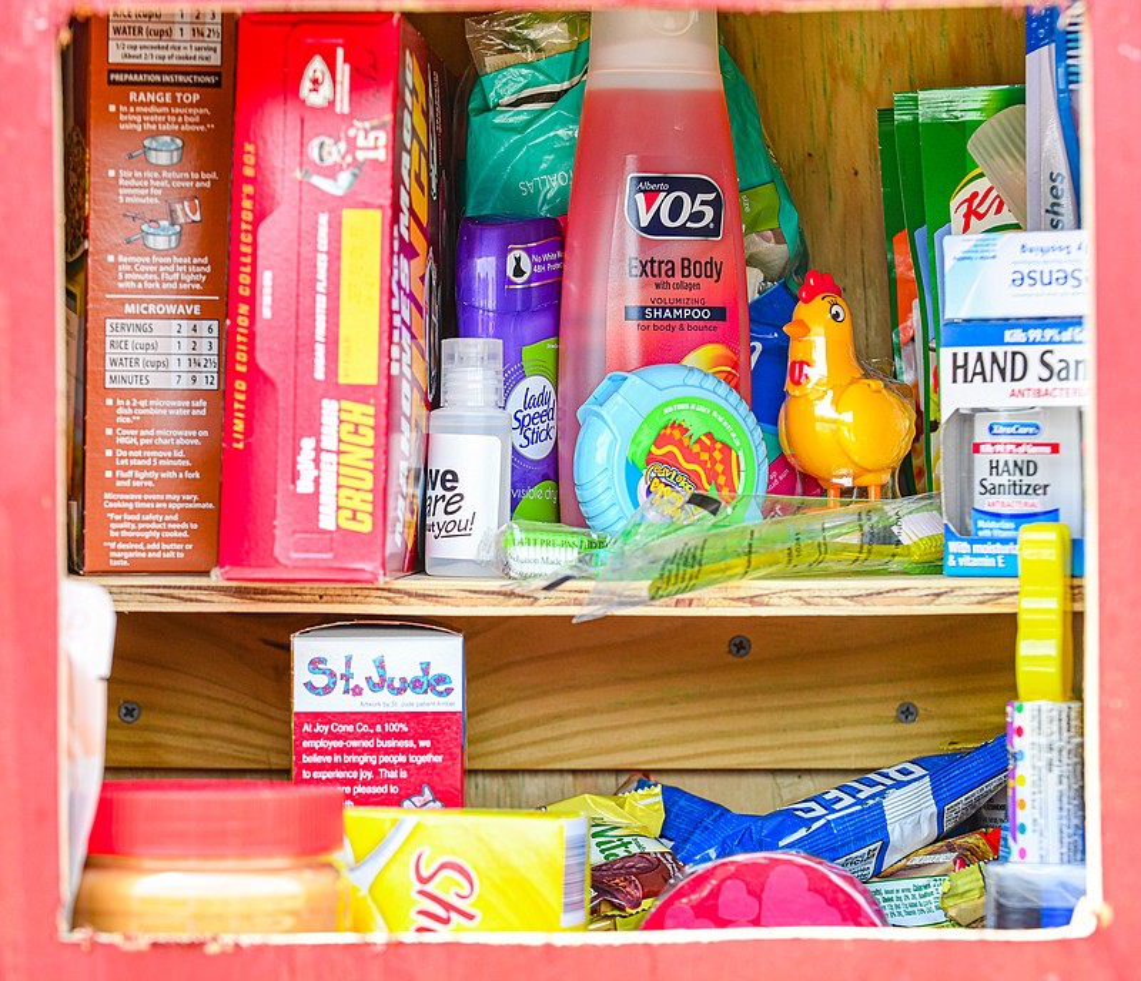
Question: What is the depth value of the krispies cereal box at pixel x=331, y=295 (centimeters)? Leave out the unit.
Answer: 73.4

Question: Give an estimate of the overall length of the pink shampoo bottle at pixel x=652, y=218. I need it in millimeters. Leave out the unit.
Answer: 204

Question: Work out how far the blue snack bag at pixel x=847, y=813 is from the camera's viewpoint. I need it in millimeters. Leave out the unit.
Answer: 861

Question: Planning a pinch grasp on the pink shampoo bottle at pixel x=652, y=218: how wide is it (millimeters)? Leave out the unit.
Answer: 66

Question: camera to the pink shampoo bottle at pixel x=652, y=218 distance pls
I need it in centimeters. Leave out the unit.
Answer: 83.4

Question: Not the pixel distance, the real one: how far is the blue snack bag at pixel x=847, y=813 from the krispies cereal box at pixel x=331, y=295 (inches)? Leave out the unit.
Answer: 12.0

